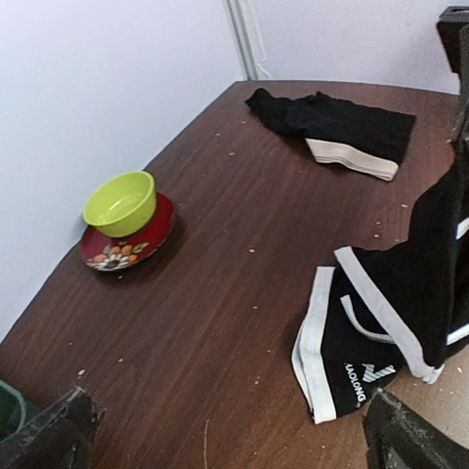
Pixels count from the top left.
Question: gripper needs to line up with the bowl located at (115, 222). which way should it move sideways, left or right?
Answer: Left.

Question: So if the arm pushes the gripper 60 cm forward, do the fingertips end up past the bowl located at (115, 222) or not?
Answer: Yes.

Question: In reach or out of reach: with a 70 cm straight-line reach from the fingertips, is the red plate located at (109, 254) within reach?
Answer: Yes.

